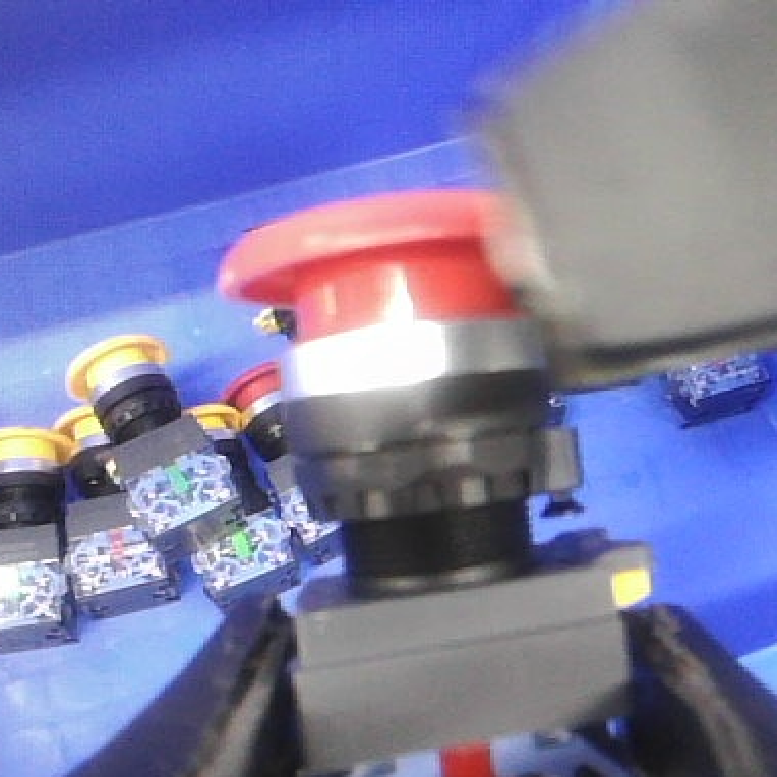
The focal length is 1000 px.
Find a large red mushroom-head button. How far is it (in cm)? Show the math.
Location: (391, 255)
Endpoints: (219, 282), (484, 251)
Span in the image = √((484 - 219)² + (282 - 251)²) = 267 px
Actual span ≈ 3.1 cm
Depth = focal length · actual span / span in the image = 1000 · 3.1 / 267 = 11.6 cm
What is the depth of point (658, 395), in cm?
43.4
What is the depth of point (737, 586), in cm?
39.8
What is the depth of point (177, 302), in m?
0.450
